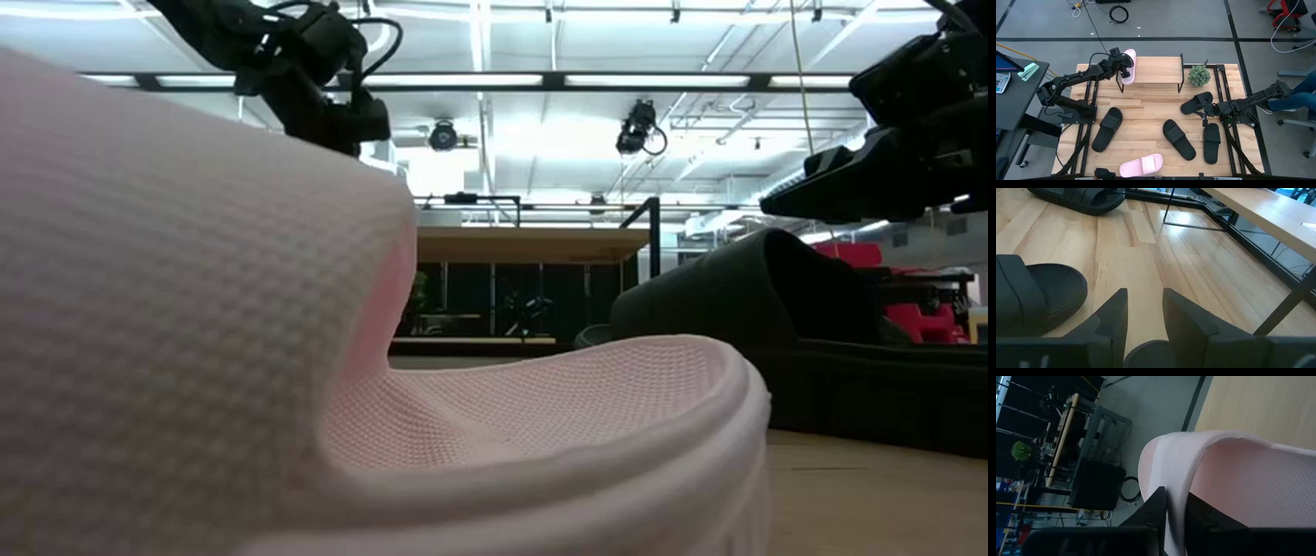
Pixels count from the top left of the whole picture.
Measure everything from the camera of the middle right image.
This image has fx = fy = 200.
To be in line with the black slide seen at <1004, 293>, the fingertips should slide 127 millimeters to the left.
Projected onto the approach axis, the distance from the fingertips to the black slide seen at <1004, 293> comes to 63 millimeters.
